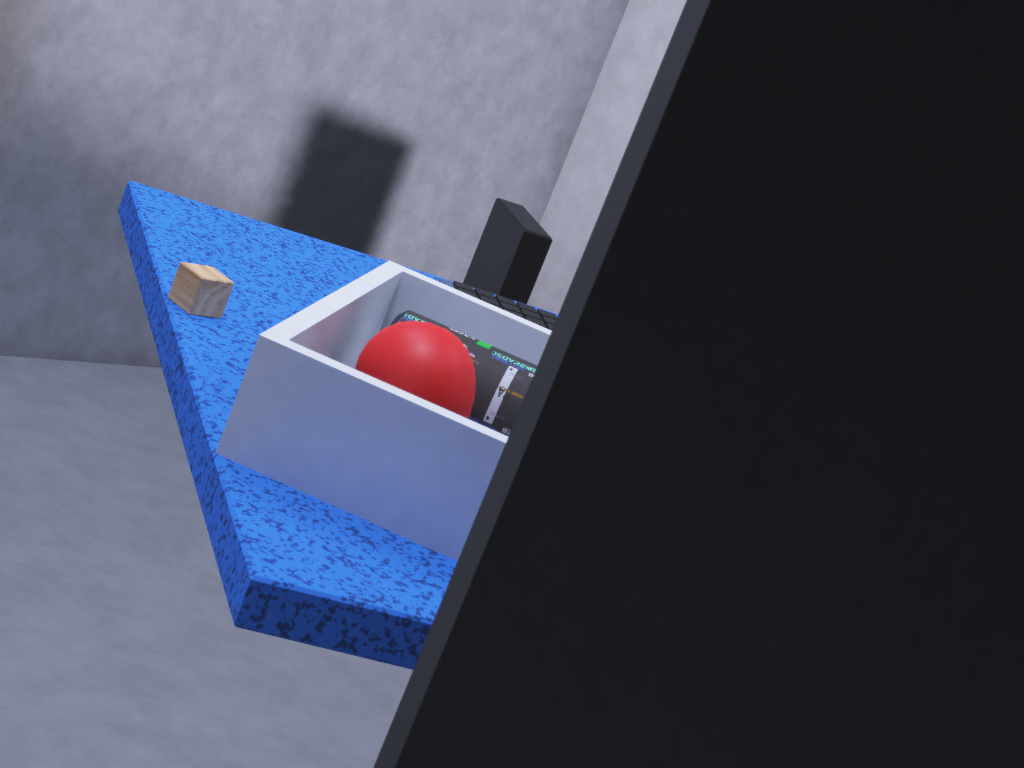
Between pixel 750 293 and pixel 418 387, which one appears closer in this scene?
pixel 750 293

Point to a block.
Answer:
(200,290)

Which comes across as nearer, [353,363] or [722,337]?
[722,337]

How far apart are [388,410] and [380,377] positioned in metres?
0.063

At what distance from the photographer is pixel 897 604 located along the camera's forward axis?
0.828 m

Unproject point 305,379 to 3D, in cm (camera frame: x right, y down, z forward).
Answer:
(-11.6, -0.3, 121.7)

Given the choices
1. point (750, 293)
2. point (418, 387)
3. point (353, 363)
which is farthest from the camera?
point (353, 363)

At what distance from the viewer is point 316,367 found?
1.214m

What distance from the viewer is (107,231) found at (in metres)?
4.005

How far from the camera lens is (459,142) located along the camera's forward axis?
4540 millimetres

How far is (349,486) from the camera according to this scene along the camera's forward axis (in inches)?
48.20

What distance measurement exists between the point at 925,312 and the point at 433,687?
22.5cm

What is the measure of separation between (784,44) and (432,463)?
0.522 m

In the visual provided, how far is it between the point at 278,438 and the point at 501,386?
0.593ft

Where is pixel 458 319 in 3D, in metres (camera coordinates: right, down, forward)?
(-0.037, -0.044, 1.490)

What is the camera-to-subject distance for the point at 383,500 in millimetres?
1222

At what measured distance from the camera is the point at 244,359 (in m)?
1.424

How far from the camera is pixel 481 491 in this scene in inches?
47.63
